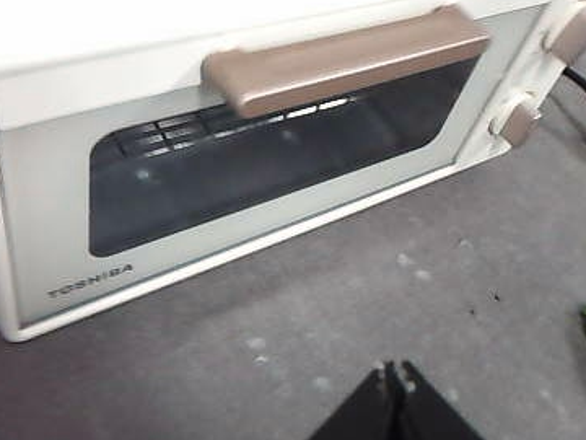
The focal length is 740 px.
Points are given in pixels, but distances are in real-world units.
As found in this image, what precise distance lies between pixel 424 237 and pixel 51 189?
0.919 ft

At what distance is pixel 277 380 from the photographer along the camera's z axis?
16.73 inches

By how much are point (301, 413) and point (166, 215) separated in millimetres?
137

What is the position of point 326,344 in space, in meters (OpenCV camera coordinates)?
(0.020, 0.075, 0.446)

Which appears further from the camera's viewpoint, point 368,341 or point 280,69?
point 368,341

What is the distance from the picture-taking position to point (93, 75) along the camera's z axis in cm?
26.8

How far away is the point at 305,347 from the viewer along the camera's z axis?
441 mm

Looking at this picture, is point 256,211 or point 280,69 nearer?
point 280,69

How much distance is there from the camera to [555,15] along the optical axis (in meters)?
0.419

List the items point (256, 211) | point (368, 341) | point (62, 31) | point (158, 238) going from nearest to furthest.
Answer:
point (62, 31) < point (158, 238) < point (256, 211) < point (368, 341)

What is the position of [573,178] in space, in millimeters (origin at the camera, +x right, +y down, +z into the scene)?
(232, -35, 590)

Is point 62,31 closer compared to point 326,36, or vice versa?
point 62,31

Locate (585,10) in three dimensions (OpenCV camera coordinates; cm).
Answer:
(17.2, -12.4, 42.3)

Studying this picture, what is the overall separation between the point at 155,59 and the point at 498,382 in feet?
0.977

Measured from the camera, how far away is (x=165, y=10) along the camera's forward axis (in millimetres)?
276

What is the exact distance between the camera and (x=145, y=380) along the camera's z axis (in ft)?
1.344

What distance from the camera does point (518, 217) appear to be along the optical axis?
0.547m

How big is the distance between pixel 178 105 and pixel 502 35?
0.659ft

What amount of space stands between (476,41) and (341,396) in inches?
8.39

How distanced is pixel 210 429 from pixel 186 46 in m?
0.212

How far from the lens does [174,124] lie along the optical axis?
316mm

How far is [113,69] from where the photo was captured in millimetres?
270

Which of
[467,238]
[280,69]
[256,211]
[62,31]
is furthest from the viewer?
[467,238]
